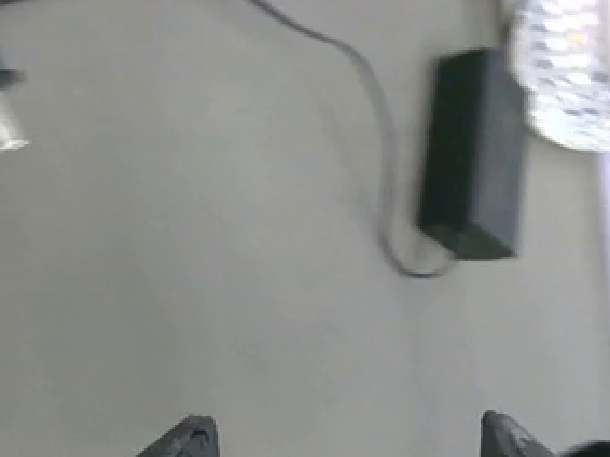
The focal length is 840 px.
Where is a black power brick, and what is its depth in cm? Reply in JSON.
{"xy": [475, 154], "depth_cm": 45.1}
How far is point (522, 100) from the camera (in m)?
0.49
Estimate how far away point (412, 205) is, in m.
0.46
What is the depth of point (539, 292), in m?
0.60
